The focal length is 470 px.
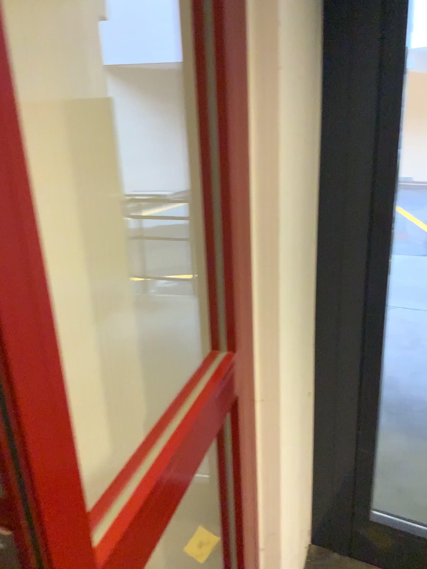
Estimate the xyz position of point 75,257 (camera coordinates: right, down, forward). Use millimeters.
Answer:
(-366, -55, 1262)

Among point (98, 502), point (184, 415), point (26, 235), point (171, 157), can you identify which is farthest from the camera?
point (171, 157)

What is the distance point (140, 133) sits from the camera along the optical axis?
99 centimetres

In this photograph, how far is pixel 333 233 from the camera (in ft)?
4.50

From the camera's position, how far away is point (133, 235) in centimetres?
107

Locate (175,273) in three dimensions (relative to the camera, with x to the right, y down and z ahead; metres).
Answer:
(-0.08, -0.01, 1.07)

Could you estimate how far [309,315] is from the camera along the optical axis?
1.40 metres

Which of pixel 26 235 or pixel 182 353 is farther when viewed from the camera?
pixel 182 353

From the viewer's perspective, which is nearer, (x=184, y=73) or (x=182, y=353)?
(x=184, y=73)

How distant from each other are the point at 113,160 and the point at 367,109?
67cm

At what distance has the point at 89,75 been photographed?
3.56 feet

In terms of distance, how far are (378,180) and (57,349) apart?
0.98 metres

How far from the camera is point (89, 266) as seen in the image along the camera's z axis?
1257mm

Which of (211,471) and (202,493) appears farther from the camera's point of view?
(202,493)

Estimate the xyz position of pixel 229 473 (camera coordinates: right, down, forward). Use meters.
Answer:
(0.04, 0.42, 1.01)

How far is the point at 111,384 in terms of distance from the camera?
1367mm

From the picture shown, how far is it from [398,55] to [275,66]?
0.49m

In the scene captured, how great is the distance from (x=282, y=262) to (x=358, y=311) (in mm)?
481

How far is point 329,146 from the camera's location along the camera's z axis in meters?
1.30

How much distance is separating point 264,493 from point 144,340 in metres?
0.48

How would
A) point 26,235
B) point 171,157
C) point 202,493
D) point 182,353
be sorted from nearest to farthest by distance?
1. point 26,235
2. point 171,157
3. point 182,353
4. point 202,493

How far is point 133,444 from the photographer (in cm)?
141

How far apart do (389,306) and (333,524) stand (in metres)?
1.84
